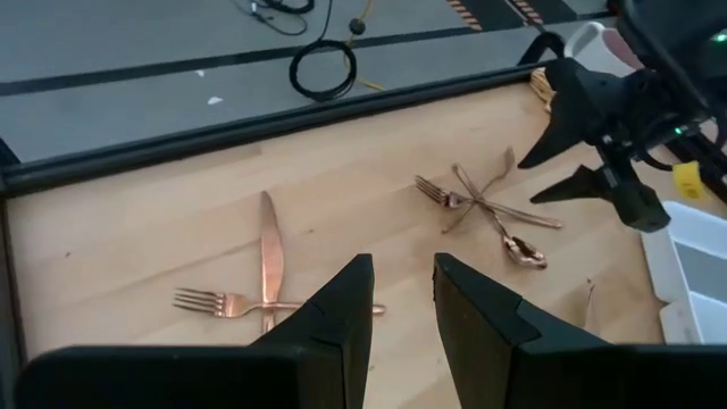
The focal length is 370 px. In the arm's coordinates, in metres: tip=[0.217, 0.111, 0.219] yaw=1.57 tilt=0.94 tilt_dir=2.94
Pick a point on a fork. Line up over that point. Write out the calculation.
Fork: pixel (220, 305)
Where the gripper would land: (304, 378)
Error right in the image: about -0.075 m
Error up in the image: about 0.055 m
Image right, in the arm's axes = (cos(yaw), sin(yaw)) = (cos(1.57), sin(1.57)) = (0.001, 1.000)
Image up, in the arm's axes = (-sin(yaw), cos(yaw)) = (-1.000, 0.001)
Move = error right * image right + error up * image up = -0.075 * (0.001, 1.000) + 0.055 * (-1.000, 0.001) = (-0.055, -0.075) m
New position = tip + move = (0.217, 0.111) + (-0.055, -0.075) = (0.162, 0.036) m
Distance to move = sqrt((-0.055)^2 + (-0.075)^2) = 0.093 m
Lined up to begin with (within 0.02 m)? 0.093 >= 0.02, so no
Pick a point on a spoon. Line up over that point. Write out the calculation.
Spoon: pixel (520, 250)
Where the gripper would land: (304, 378)
Error right in the image: about 0.233 m
Error up in the image: about 0.141 m
Image right, in the arm's axes = (cos(yaw), sin(yaw)) = (cos(1.57), sin(1.57)) = (0.001, 1.000)
Image up, in the arm's axes = (-sin(yaw), cos(yaw)) = (-1.000, 0.001)
Move = error right * image right + error up * image up = 0.233 * (0.001, 1.000) + 0.141 * (-1.000, 0.001) = (-0.141, 0.233) m
New position = tip + move = (0.217, 0.111) + (-0.141, 0.233) = (0.076, 0.344) m
Distance to move = sqrt((-0.141)^2 + 0.233^2) = 0.272 m
Lined up to begin with (within 0.02 m)? 0.272 >= 0.02, so no
